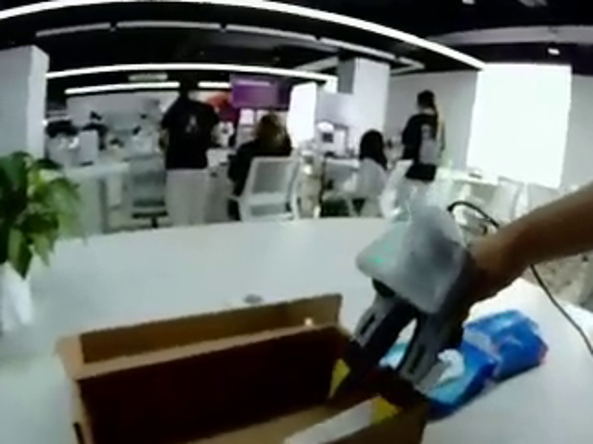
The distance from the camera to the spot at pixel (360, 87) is 626 cm.
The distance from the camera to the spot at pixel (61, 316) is 58 cm.
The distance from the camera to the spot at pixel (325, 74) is 692 cm.
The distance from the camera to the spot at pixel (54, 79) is 562 cm.
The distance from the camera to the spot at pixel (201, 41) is 610 cm.
